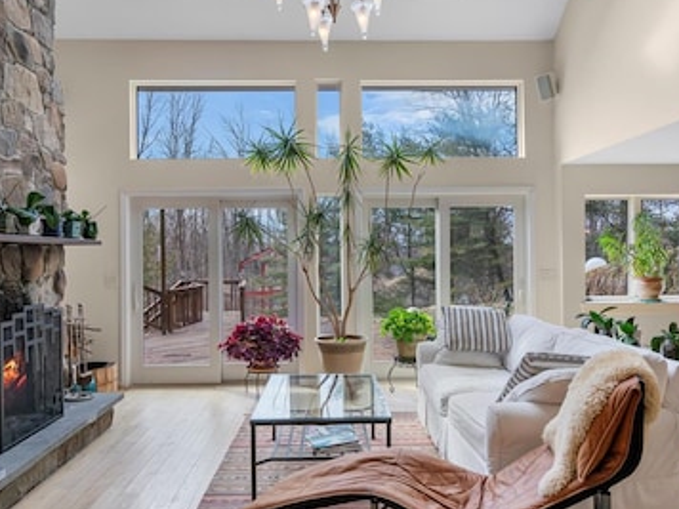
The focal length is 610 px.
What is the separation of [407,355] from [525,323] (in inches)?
55.7

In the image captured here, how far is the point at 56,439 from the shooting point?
3.56 m

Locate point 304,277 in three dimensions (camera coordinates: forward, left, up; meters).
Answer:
(6.17, 0.36, -0.23)

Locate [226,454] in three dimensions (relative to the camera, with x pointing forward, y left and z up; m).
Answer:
(3.96, 0.73, -1.29)

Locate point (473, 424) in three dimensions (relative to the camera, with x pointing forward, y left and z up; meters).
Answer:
(3.17, -0.69, -0.88)

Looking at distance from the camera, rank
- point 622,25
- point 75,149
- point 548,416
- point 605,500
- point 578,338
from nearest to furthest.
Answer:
point 605,500 → point 548,416 → point 578,338 → point 622,25 → point 75,149

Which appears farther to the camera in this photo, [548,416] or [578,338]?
[578,338]

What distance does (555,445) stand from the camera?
220 centimetres

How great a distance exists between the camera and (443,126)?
6312 millimetres

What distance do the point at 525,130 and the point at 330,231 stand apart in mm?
2220

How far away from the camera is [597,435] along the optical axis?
2.01m

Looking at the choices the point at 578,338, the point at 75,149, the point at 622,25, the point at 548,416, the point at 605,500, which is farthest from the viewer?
the point at 75,149

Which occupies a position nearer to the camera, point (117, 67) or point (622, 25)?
point (622, 25)

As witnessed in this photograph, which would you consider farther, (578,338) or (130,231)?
(130,231)

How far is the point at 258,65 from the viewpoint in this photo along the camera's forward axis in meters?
6.09

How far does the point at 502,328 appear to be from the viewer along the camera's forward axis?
4682mm

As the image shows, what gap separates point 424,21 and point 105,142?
3.32 meters

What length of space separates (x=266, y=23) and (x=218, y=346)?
310cm

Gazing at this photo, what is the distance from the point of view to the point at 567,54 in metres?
5.87

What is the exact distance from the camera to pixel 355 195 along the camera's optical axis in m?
6.10

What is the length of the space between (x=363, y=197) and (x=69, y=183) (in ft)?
9.48

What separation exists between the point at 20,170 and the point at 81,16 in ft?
8.54

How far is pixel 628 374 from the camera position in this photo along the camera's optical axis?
79.9 inches
